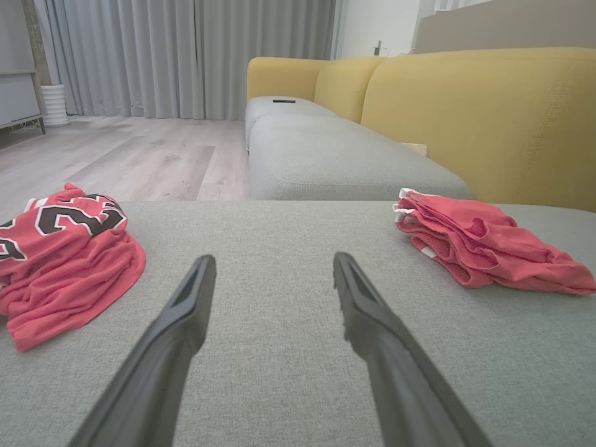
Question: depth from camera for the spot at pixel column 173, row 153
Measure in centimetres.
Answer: About 215.0 cm.

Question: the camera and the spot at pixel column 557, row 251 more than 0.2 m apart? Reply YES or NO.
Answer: YES.

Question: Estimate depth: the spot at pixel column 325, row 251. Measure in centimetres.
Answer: About 36.2 cm.

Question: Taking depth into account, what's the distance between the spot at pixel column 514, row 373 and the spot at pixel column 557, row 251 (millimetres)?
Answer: About 159 mm.

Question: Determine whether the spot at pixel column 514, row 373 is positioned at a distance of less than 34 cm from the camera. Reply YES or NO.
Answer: YES.

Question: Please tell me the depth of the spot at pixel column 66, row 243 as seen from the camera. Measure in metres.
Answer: About 0.250 m.

